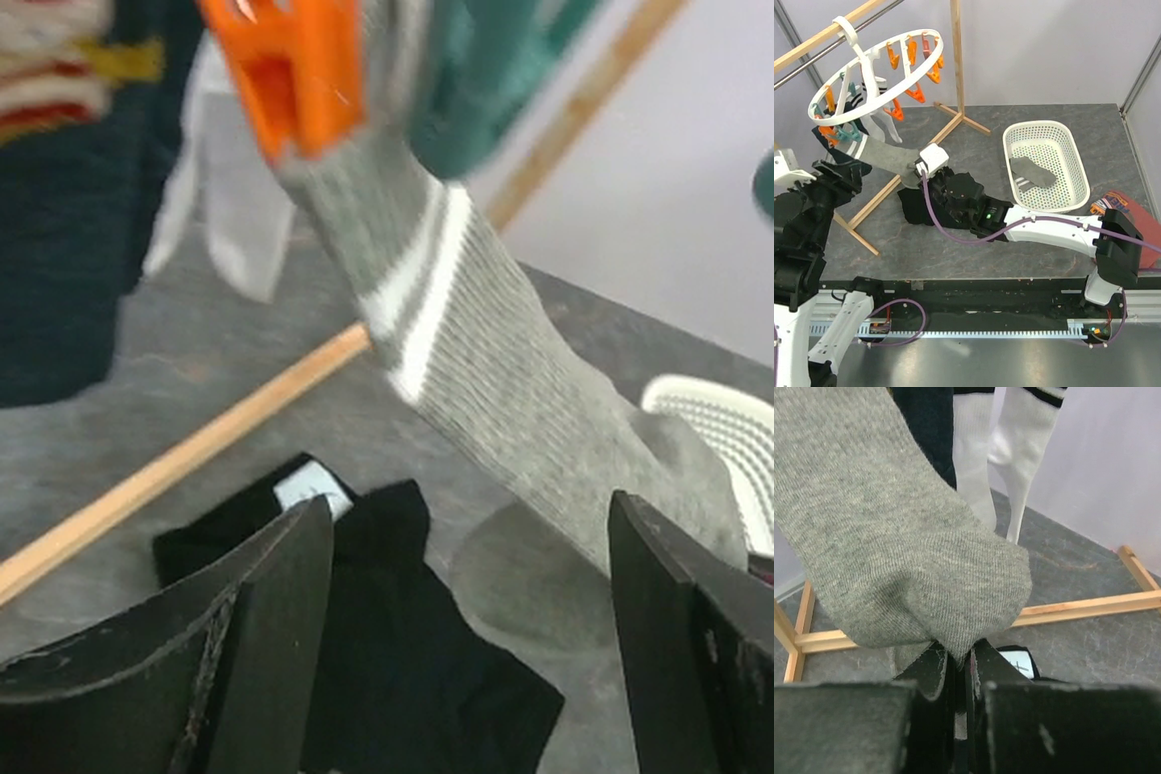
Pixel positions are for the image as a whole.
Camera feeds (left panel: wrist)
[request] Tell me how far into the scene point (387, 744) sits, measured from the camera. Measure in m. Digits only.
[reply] 0.474
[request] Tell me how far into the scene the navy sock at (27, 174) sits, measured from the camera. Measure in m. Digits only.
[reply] 0.235
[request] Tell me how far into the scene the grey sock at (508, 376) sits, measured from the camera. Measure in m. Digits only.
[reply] 0.199
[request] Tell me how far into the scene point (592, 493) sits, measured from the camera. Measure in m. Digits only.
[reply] 0.205
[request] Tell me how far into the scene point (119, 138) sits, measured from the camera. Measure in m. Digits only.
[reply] 0.250
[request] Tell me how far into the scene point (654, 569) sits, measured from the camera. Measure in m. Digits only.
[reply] 0.107
